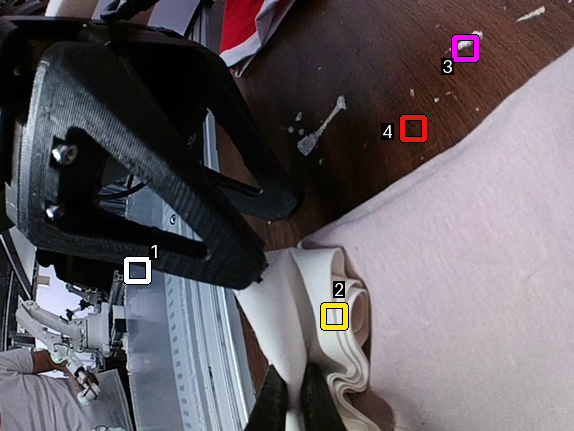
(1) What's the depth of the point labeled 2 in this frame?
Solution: Approx. 3.5 in
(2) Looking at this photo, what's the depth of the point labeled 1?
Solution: Approx. 17.7 in
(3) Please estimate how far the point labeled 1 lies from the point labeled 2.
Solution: Approx. 17.8 in
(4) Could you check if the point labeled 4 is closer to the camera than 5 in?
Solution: Yep
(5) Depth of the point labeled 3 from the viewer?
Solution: Approx. 2.8 in
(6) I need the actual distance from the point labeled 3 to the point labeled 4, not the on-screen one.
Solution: Approx. 1.2 in
